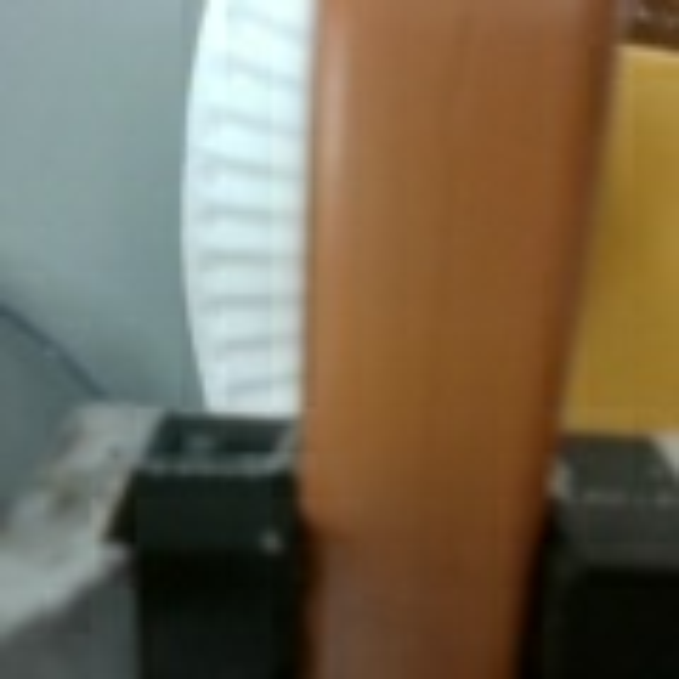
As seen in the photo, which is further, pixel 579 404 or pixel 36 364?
pixel 36 364

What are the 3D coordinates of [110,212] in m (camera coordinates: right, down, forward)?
(-0.064, -0.039, 0.216)

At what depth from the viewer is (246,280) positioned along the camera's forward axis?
0.556ft

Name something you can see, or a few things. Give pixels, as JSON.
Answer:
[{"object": "top bread square", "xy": [444, 325]}]

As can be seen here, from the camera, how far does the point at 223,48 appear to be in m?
0.158

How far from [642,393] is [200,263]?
8.8 cm

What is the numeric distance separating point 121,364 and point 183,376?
0.023 meters

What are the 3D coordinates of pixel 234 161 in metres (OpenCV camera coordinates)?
(-0.025, -0.039, 0.164)

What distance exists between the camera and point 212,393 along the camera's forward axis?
6.97 inches

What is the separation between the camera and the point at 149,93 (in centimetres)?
20.0

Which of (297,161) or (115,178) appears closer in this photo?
(297,161)

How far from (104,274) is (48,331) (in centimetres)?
3.1

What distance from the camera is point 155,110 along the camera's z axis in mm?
200

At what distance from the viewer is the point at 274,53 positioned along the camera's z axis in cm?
15.5

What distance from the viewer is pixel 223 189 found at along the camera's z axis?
0.544 ft

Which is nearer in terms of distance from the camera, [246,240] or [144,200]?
[246,240]

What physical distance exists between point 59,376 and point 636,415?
158 millimetres

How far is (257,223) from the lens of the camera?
16.6cm
